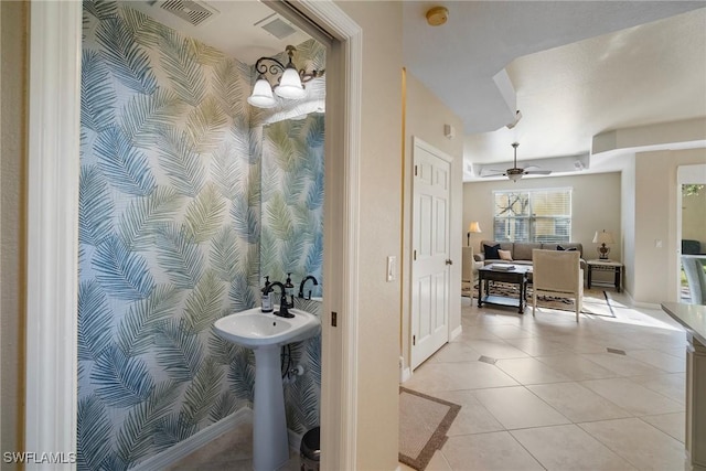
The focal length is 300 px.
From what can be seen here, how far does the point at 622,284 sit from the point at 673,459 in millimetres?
5980

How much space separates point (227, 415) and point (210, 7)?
260 centimetres

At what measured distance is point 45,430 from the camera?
19.3 inches

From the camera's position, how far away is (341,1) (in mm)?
1158

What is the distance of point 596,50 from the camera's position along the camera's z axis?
264cm

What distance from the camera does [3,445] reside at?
0.47 meters

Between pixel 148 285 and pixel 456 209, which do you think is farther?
pixel 456 209

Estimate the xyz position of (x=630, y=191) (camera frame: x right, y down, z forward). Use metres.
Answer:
(5.11, -0.81, 5.55)

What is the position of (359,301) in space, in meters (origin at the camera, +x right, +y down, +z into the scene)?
(0.03, 0.28, 1.27)

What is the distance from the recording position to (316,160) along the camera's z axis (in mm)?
1968

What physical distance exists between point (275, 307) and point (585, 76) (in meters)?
3.77

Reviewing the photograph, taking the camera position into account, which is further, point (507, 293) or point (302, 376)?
point (507, 293)

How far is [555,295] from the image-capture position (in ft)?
15.1

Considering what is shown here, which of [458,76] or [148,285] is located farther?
[458,76]

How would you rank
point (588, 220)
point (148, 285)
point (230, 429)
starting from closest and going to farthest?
1. point (148, 285)
2. point (230, 429)
3. point (588, 220)

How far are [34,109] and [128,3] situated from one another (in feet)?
5.77

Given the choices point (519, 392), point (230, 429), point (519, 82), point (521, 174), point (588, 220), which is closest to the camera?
point (230, 429)

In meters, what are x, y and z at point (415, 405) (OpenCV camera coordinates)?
(0.49, 1.33, 2.35)

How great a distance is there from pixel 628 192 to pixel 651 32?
4.54 meters

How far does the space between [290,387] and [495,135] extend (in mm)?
5016

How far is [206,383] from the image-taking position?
79.9 inches

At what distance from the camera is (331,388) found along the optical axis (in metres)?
1.23

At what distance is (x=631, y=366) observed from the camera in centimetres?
299
